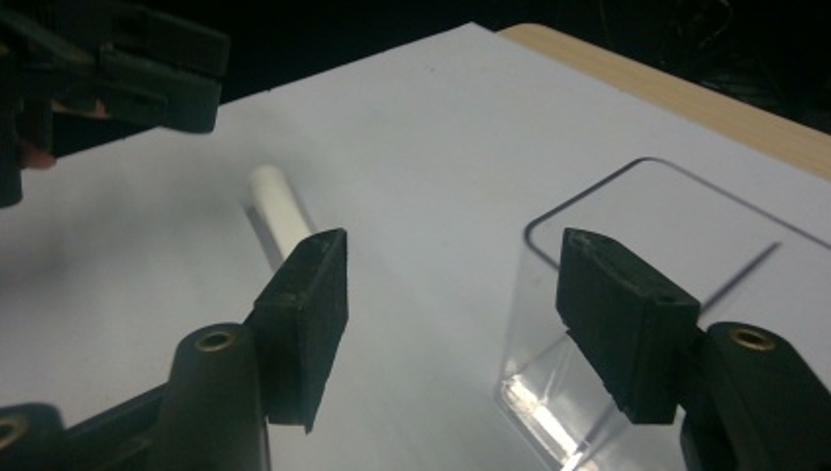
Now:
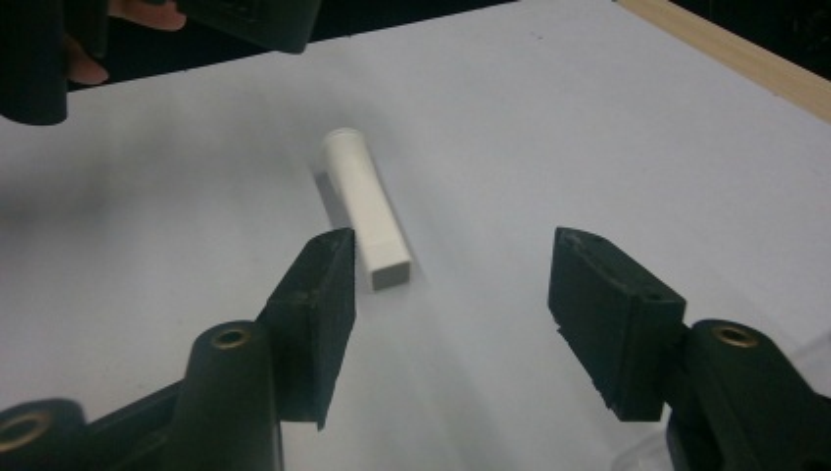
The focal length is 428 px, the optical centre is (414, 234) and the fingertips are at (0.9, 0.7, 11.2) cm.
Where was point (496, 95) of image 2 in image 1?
[398, 123]
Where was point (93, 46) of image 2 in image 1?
[40, 143]
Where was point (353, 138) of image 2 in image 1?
[273, 172]
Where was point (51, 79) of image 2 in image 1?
[9, 170]
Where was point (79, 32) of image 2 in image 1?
[28, 133]
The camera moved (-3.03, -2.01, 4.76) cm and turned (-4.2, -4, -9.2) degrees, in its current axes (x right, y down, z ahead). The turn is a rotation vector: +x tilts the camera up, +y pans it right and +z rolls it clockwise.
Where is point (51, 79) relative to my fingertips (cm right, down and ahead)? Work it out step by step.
In image 1: (9, 170)
Lens distortion: small
Without the rotation = (9, 170) rotated by (4.2, 4, 9.2) degrees = (72, 83)
Disparity in x = 72 - 51 = 21 px
Pixels from centre = 72 - 414 = -342 px
Depth = (focal length × move right - pixels from centre × move ahead) / disparity = (428 × (-3.03) - (-342) × 4.76) / 21 = (-1296.84 - (-1627.92)) / 21 = 331.08 / 21 = 15.8 cm
Right of the camera ≈ -13.6 cm
Down from the camera ≈ -5.8 cm
Offset = (right, down, depth) - fingertips = (-13.6, -5.8, 15.8) - (0.9, 0.7, 11.2) = (-14.5, -6.5, 4.6) cm
Would the fingertips close on that exact spot? no
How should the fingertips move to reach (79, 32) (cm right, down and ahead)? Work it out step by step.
In image 1: (28, 133)
Lens distortion: small, but there's too little parallax to triangulate reliably
Estimated depth ≈ 16.7 cm
Right of the camera ≈ -13.2 cm
Down from the camera ≈ -8.0 cm
Offset = (right, down, depth) - fingertips = (-13.2, -8.0, 16.7) - (0.9, 0.7, 11.2) = (-14.1, -8.7, 5.5) cm
Would the fingertips close on that exact spot? no
